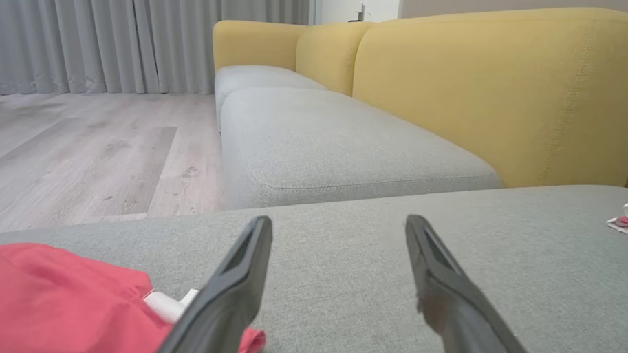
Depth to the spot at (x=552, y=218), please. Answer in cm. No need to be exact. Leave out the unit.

39

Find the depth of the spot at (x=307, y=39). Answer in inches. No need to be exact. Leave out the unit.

95

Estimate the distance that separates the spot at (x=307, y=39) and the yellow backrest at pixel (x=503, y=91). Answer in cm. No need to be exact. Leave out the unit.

188

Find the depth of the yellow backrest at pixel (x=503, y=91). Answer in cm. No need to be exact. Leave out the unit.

77

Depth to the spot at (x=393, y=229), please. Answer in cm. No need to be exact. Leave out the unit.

36

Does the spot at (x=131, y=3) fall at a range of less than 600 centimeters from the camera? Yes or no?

Yes

